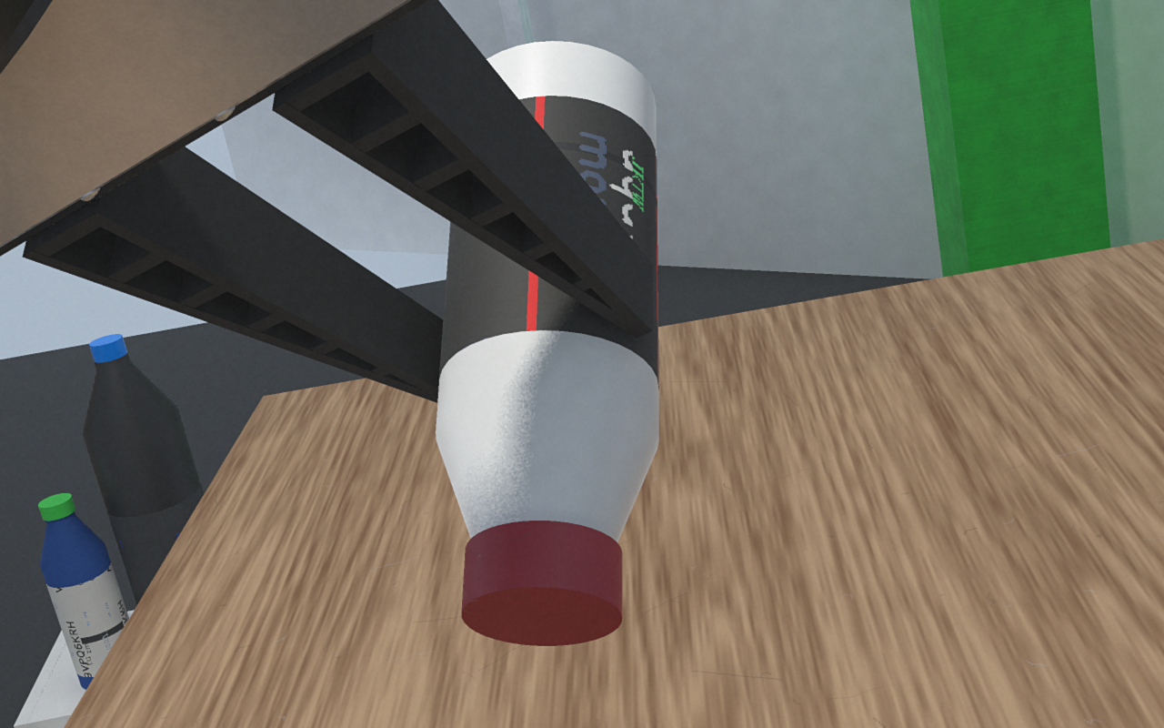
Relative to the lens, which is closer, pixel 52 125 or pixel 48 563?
pixel 52 125

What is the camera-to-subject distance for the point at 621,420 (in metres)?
0.296

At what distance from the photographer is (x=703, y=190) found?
407.3cm

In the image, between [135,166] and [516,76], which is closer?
[135,166]

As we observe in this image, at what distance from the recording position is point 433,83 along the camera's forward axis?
24.6cm

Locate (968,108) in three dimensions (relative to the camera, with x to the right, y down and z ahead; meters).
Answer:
(0.705, -0.466, 2.866)

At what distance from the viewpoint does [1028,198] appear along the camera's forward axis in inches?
114.95

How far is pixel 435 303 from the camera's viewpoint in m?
4.341

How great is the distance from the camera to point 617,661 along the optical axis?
659 mm

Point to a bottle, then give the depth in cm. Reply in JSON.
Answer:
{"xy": [552, 376], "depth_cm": 29.3}

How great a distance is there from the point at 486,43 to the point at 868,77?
1218 mm

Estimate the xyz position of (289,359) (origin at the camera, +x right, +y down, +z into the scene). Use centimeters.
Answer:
(-76.5, -1.1, 410.3)

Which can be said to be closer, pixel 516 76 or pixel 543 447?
pixel 543 447

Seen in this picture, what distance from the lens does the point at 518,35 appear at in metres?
3.087

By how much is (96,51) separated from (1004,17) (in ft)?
9.099

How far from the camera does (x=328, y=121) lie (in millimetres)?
248

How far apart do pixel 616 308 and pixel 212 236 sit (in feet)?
0.249

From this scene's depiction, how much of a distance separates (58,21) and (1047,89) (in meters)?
2.823
